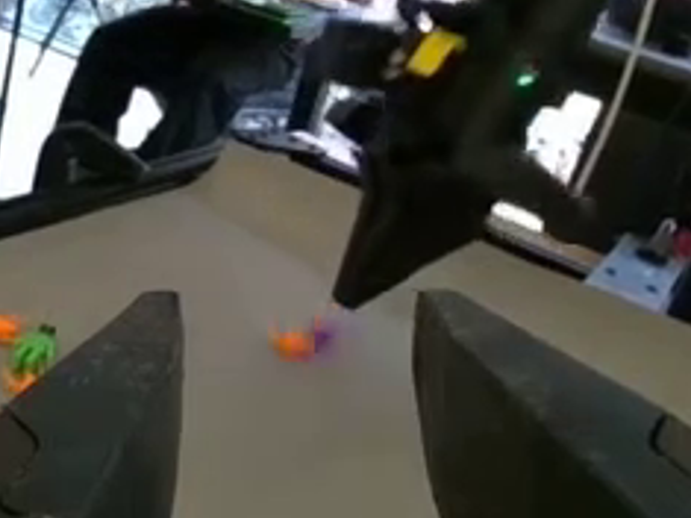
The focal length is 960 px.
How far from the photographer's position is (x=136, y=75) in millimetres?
2624

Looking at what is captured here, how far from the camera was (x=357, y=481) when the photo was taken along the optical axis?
0.465 metres

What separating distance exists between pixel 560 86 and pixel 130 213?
0.324m

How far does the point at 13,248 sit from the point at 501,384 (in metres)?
0.525

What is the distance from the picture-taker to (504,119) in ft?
1.465

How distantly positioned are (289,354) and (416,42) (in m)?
0.200

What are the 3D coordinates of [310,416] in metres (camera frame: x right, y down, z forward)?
(-0.020, 0.080, 0.502)

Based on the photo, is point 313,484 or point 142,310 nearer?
point 142,310

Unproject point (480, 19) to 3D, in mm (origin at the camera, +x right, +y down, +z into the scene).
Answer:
(61, -111, 447)

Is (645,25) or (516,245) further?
(645,25)

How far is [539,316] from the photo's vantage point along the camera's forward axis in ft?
2.188

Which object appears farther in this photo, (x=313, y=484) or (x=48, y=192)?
(x=48, y=192)

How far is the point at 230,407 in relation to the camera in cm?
48.3

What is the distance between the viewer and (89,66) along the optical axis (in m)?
2.693

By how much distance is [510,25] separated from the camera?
446mm

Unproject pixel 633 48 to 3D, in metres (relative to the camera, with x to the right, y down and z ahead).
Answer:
(0.309, -0.232, 1.088)

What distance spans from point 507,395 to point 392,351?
521 mm

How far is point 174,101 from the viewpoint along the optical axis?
2575 millimetres

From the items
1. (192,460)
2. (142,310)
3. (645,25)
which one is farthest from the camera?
(645,25)

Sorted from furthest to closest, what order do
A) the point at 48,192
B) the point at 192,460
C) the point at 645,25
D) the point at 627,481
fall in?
the point at 645,25
the point at 48,192
the point at 192,460
the point at 627,481

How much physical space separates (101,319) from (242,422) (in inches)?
4.11

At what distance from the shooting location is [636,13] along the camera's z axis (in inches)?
45.90

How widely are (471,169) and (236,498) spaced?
17.9 cm
